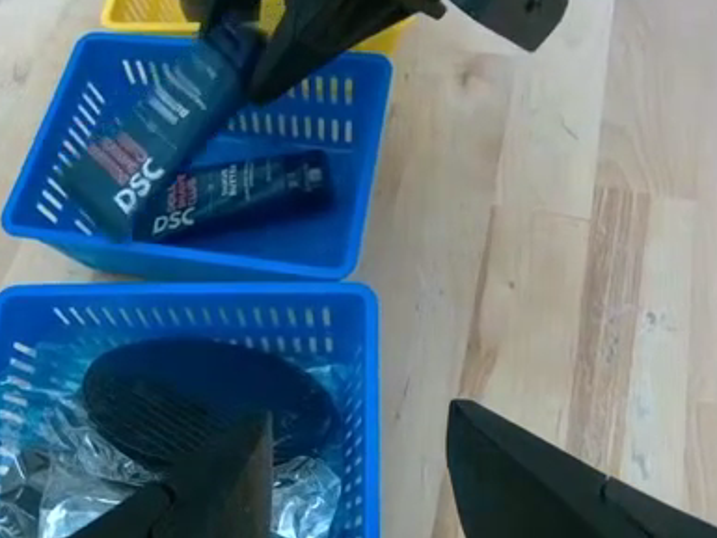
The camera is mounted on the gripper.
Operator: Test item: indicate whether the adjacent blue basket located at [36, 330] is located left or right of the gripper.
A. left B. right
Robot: A
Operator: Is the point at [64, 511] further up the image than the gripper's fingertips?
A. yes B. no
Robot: B
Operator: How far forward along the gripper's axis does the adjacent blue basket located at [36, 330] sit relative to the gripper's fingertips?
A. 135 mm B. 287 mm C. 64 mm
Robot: A
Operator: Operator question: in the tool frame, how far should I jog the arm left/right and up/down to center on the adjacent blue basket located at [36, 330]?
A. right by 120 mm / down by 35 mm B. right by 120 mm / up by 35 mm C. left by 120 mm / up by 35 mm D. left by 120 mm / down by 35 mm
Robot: D
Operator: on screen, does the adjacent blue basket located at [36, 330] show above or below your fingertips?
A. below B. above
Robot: B
